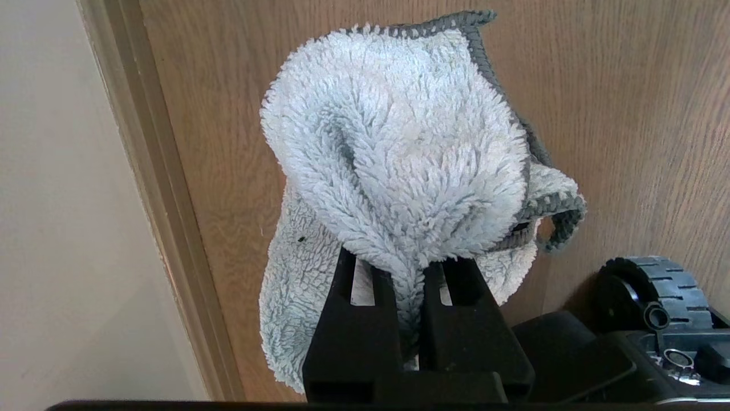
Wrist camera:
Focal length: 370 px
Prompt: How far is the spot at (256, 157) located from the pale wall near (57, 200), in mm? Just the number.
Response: 212

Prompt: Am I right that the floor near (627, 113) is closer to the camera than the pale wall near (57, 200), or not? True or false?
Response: False

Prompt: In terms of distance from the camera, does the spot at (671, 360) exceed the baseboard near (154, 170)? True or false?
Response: False

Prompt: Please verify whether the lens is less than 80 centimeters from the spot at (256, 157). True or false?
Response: True

